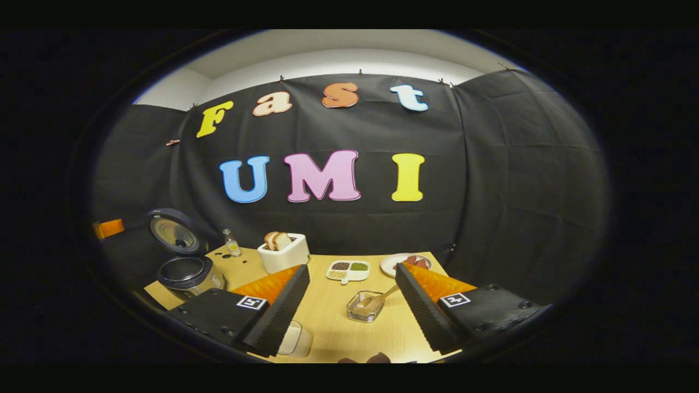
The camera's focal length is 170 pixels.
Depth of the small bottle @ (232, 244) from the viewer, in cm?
67.6 cm

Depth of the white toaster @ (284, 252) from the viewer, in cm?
53.7 cm

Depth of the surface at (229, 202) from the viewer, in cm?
79.6 cm

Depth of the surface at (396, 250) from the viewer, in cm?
84.1 cm

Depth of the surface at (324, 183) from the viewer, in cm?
75.4 cm

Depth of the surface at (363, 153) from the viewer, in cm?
71.0 cm

